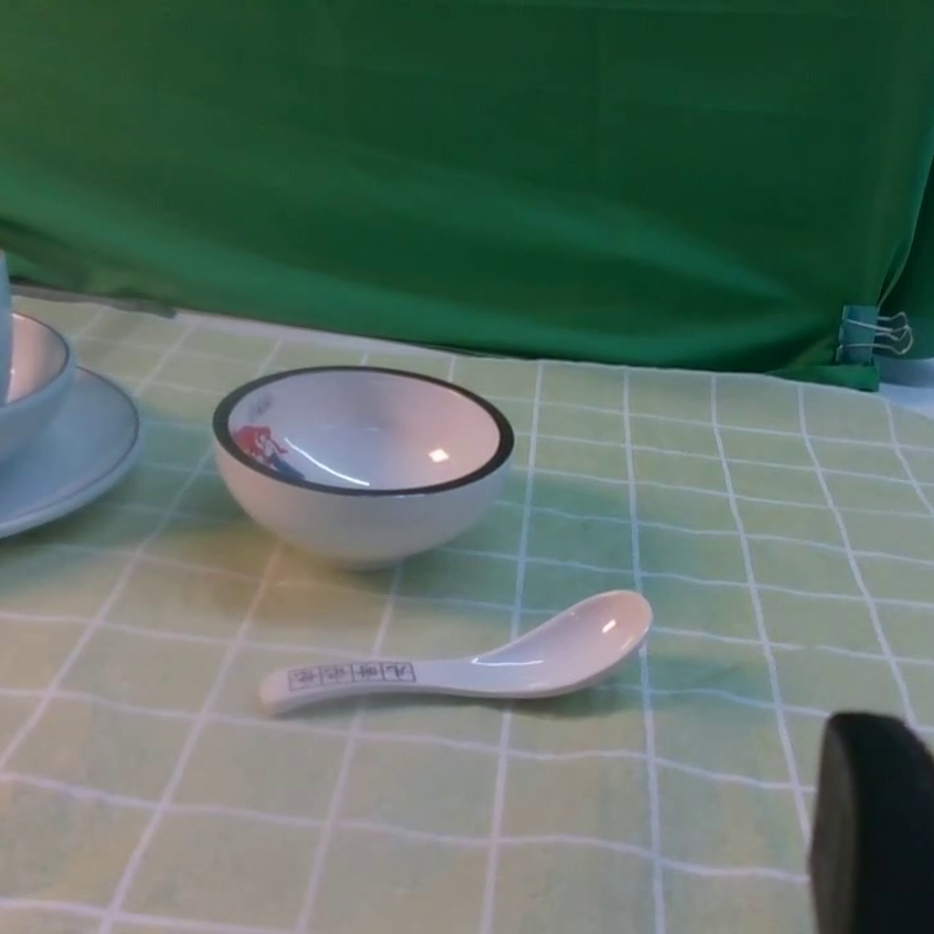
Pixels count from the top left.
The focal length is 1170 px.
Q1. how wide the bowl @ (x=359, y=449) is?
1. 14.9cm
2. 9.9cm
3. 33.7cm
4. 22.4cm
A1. 2.

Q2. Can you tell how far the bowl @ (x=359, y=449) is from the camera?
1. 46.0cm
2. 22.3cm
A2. 1.

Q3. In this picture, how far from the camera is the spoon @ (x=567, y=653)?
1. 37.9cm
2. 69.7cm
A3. 1.

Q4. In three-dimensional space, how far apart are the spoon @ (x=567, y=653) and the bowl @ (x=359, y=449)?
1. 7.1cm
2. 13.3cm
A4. 2.

